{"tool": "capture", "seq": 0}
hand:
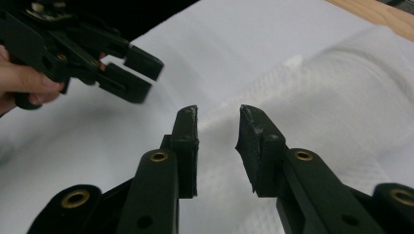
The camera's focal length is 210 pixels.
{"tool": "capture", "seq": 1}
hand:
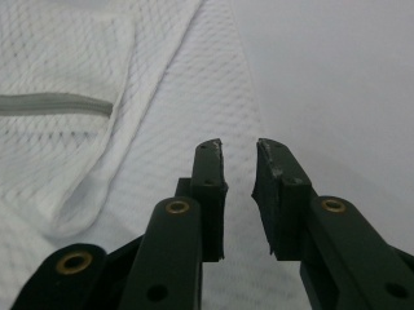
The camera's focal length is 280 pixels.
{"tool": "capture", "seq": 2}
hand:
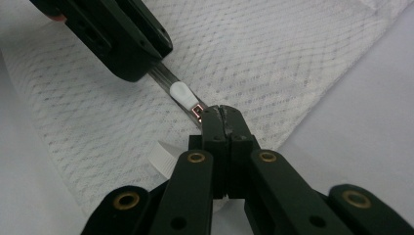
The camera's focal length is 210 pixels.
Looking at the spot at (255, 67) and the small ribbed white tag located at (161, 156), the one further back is the spot at (255, 67).
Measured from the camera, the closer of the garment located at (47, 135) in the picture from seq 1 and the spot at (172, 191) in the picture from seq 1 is the spot at (172, 191) in the picture from seq 1.
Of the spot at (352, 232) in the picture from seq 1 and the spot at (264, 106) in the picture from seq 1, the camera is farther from the spot at (264, 106) in the picture from seq 1.
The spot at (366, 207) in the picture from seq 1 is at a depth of 11.8 cm.
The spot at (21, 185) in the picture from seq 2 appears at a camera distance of 12.1 cm.
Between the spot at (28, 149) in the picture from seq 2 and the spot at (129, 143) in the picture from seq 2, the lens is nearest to the spot at (129, 143) in the picture from seq 2.
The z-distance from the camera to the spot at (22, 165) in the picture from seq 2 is 12.7 cm.
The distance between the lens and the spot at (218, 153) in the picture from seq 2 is 7.6 cm.
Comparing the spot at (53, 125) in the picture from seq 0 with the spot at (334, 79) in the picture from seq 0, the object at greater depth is the spot at (53, 125) in the picture from seq 0.
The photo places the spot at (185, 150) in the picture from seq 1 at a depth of 14.6 cm.
